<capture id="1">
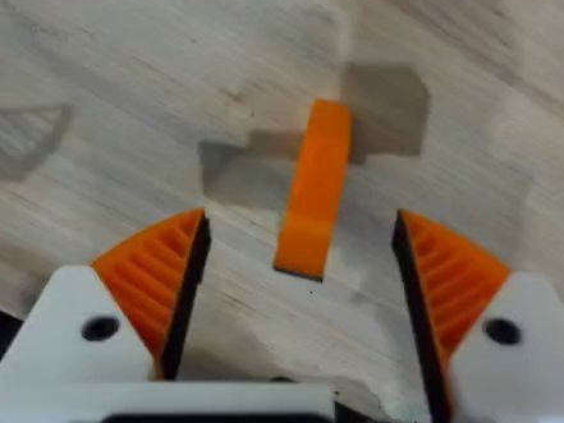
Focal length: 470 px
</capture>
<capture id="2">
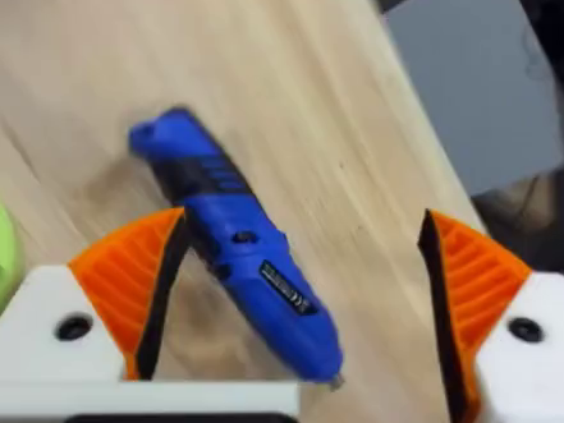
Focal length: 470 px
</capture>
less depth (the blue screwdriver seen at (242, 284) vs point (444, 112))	blue screwdriver seen at (242, 284)
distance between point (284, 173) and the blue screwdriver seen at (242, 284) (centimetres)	10.9
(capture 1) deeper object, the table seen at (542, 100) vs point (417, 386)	point (417, 386)
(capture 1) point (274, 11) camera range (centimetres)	21.8
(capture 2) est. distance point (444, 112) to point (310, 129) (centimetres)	94.5
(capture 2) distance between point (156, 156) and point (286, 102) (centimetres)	13.2
